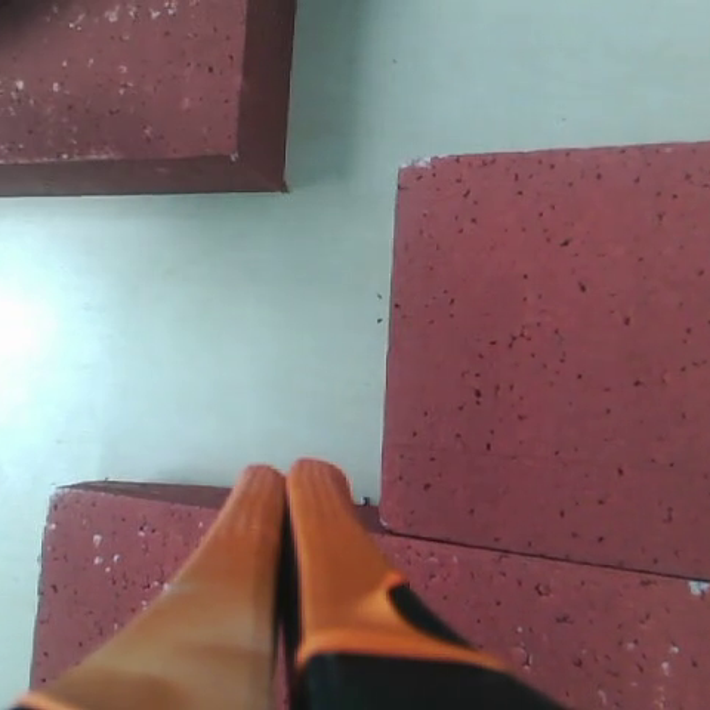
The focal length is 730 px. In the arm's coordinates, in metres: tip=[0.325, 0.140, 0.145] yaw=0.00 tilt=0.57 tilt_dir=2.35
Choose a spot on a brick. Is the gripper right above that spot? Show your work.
Brick: pixel (579, 377)
Where the gripper would land: (430, 443)
Gap right in the image ~ 0.041 m
Gap up in the image ~ 0.021 m
Image right, in the arm's axes = (cos(yaw), sin(yaw)) = (cos(0.00), sin(0.00)) = (1.000, 0.000)
Image up, in the arm's axes = (-sin(yaw), cos(yaw)) = (0.000, 1.000)
Move = gap right * image right + gap up * image up = 0.041 * (1.000, 0.000) + 0.021 * (0.000, 1.000) = (0.041, 0.021) m
Goal = tip + move = (0.325, 0.140) + (0.041, 0.021) = (0.366, 0.161) m
Length of the move = sqrt(0.041**2 + 0.021**2) = 0.046 m
Lined up (within 0.02 m)? 0.046 >= 0.02, so no
